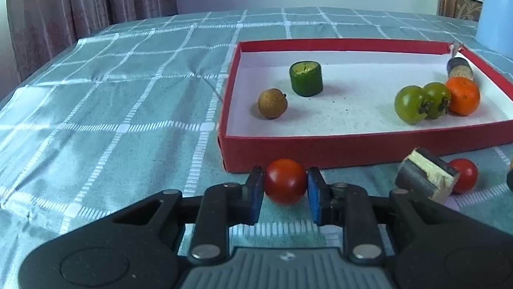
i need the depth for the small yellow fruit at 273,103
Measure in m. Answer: Approximately 0.237 m.
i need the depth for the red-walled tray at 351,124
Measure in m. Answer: Approximately 0.240 m.
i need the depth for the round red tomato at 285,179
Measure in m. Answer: Approximately 0.141 m.
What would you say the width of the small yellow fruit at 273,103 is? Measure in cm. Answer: Approximately 2.6 cm.
